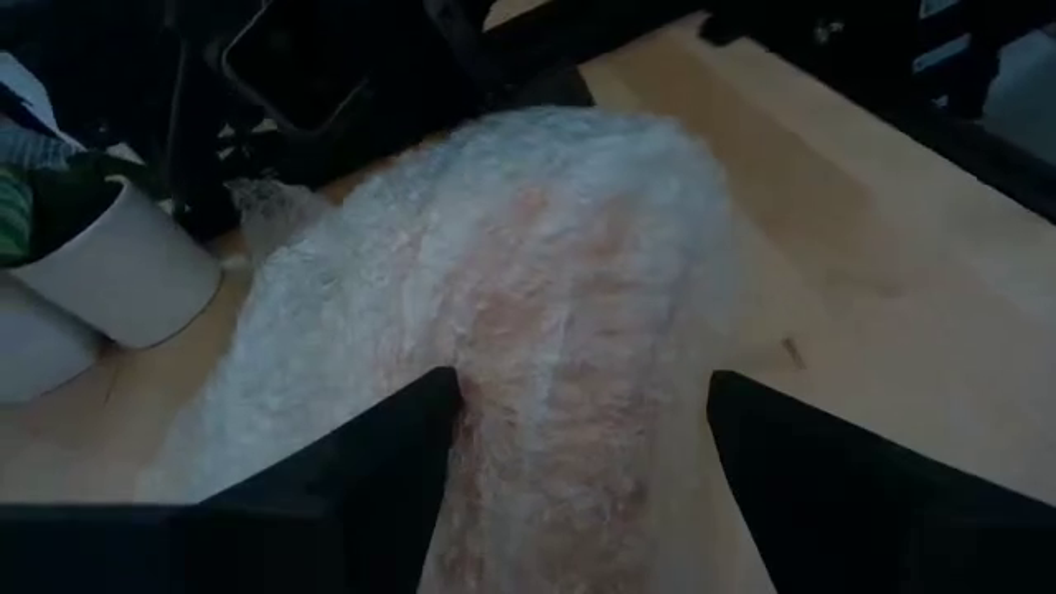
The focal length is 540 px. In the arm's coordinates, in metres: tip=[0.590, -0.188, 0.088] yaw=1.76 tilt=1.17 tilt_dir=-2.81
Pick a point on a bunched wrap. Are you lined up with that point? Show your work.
Bunched wrap: at (578, 479)
Going straight down, the gripper lands at: (581, 394)
Offset right in the picture ≈ -0.004 m
Offset up in the picture ≈ -0.014 m
Picture right, in the arm's axes = (cos(yaw), sin(yaw)) = (cos(1.76), sin(1.76)) = (-0.188, 0.982)
Picture up, in the arm's axes = (-sin(yaw), cos(yaw)) = (-0.982, -0.188)
Move = offset right · picture right + offset up · picture up = -0.004 · (-0.188, 0.982) + (-0.014) · (-0.982, -0.188) = (0.014, -0.001) m
Target = tip + move = (0.590, -0.188) + (0.014, -0.001) = (0.604, -0.189) m
Distance to move = √(0.014² + (-0.001)²) = 0.014 m
Lined up (within 0.02 m)? 0.014 < 0.02, so yes
